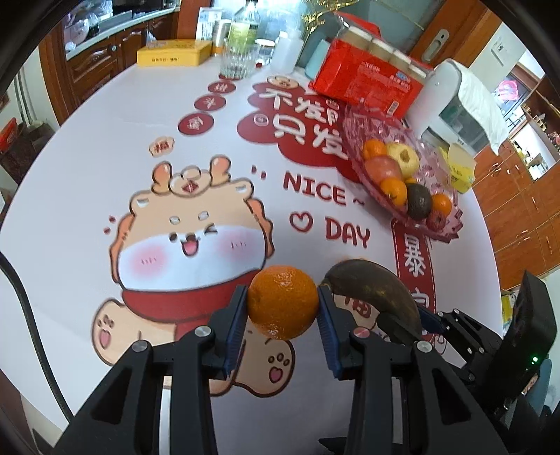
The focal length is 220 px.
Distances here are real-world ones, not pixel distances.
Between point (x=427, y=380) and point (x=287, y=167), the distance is 281 millimeters.
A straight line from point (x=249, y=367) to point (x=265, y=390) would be 30 millimeters long.
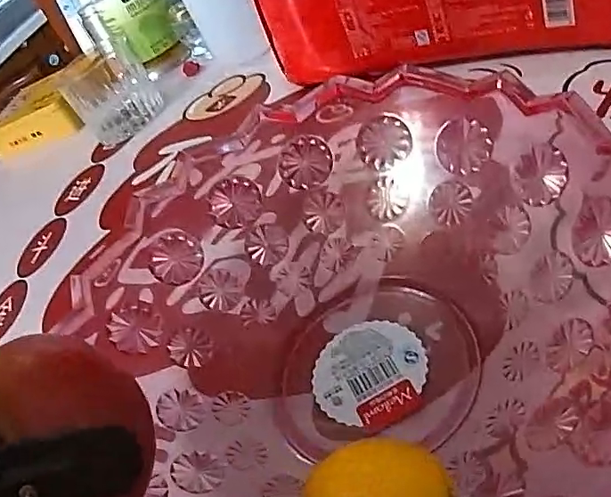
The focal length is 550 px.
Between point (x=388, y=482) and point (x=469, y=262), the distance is 169 millimeters.
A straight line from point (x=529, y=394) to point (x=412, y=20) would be 280 millimeters long.
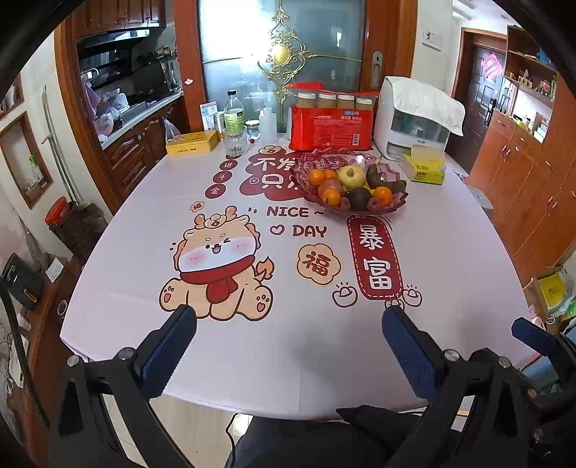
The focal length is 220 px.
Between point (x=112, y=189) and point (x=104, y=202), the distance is 113 millimeters.
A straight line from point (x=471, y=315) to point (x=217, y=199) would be 632 millimeters long.
